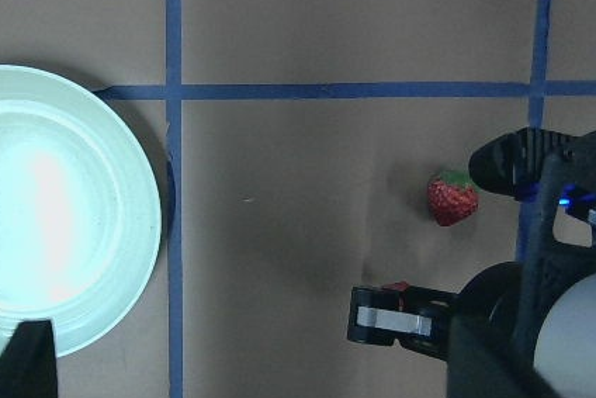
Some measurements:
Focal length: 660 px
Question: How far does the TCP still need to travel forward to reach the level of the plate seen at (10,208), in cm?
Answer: about 27.7 centimeters

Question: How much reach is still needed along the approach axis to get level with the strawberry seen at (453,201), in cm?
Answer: about 25.6 centimeters

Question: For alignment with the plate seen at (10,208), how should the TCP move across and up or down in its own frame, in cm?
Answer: left by 14.8 centimeters, down by 4.0 centimeters

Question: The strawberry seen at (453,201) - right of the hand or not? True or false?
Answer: true

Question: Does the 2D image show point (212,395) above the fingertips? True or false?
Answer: false

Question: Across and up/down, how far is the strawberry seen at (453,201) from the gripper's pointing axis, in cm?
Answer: right by 13.9 centimeters, down by 2.8 centimeters

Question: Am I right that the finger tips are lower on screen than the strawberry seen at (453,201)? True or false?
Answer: true

